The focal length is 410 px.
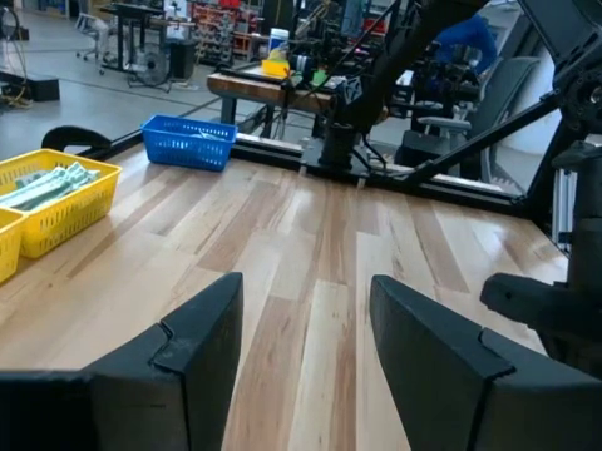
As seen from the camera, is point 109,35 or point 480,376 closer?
point 480,376

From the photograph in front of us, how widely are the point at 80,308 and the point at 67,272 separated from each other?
0.191ft

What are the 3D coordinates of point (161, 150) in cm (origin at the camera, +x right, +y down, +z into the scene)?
(-22.7, -12.1, 64.4)

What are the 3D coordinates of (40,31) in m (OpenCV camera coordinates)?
(-2.945, -2.195, 4.377)

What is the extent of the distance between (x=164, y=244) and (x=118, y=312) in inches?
4.85

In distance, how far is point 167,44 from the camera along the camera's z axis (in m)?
3.881

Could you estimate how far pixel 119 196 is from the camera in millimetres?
529

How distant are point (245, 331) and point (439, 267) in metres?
0.282

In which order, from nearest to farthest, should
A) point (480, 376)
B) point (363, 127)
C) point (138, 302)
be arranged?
point (480, 376)
point (138, 302)
point (363, 127)

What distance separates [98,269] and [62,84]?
449.3cm

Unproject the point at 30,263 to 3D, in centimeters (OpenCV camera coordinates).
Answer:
(-25.7, 3.6, 36.7)

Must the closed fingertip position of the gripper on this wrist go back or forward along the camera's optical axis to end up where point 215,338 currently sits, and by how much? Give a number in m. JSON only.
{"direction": "back", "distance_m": 0.037}

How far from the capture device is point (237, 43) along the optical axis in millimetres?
3801

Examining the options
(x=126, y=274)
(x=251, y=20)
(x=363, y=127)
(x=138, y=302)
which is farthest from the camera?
(x=251, y=20)

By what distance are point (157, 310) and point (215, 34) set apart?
4.000 m

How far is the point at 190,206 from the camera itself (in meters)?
0.542

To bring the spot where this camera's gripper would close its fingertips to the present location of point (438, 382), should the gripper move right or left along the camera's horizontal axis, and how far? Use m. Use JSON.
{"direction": "right", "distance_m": 0.022}

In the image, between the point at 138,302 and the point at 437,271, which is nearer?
the point at 138,302

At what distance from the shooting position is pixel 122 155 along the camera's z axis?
66.4 cm

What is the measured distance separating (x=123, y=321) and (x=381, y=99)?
1.697 feet

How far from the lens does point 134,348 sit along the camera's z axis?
0.064 meters

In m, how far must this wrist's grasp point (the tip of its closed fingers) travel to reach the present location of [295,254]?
0.371

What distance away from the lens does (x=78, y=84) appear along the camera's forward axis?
13.623ft

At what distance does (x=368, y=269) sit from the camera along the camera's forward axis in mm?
481

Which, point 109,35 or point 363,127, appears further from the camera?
point 109,35

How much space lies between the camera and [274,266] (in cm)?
44.8

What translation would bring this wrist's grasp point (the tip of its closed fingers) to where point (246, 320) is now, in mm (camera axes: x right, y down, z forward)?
(-51, 64, 248)
